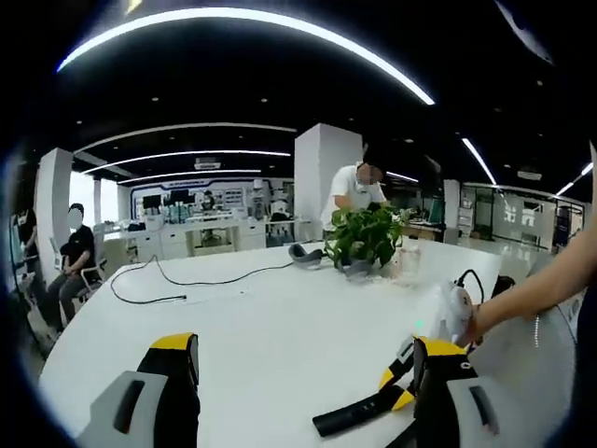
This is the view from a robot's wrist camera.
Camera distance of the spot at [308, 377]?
It's roughly 28.8 cm from the lens.
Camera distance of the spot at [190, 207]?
It's roughly 397.9 cm from the lens.
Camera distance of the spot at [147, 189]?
It's roughly 360.1 cm from the lens.
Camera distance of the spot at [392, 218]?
It's roughly 80.1 cm from the lens.
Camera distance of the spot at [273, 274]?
It's roughly 79.9 cm from the lens.
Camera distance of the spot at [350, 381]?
It's roughly 27.5 cm from the lens.
